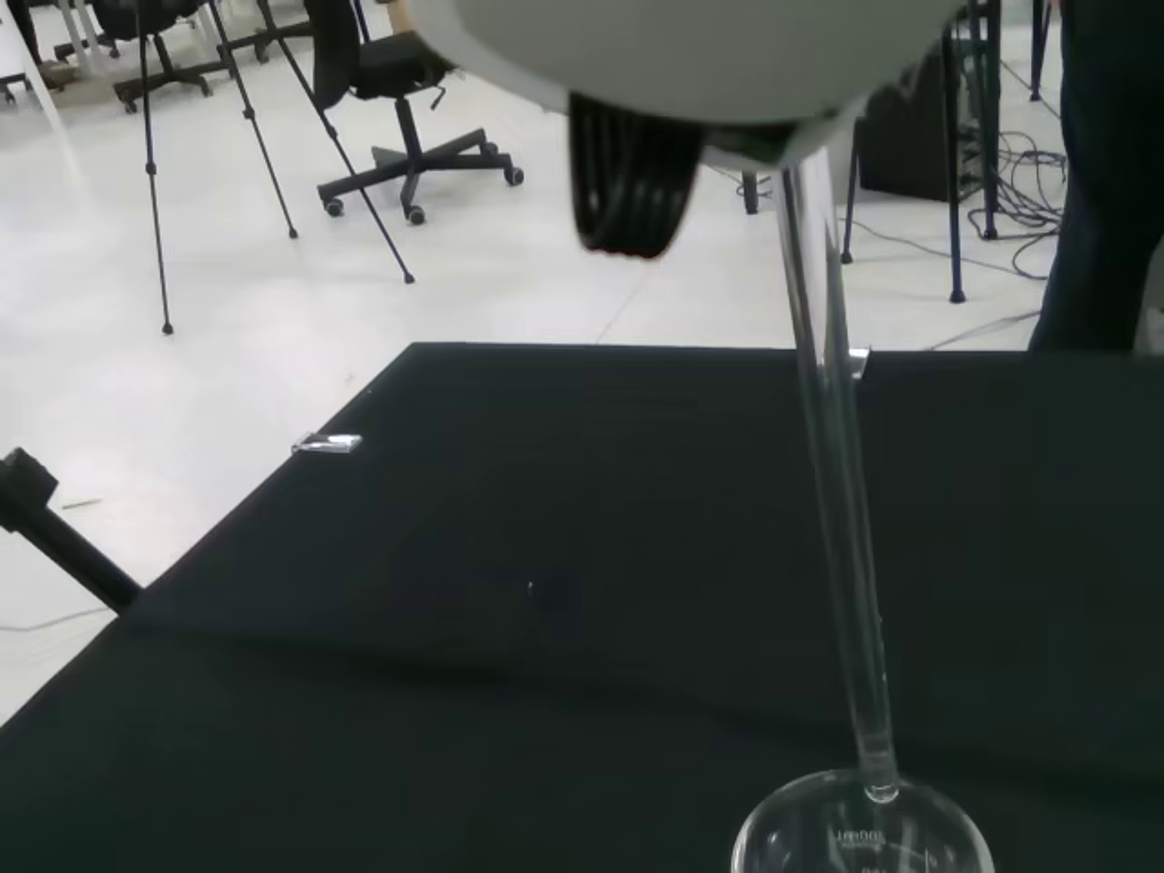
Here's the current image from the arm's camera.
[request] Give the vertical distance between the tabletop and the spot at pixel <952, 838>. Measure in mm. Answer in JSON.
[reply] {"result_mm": 88}
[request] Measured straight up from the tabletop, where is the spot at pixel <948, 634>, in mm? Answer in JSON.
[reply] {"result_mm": 0}
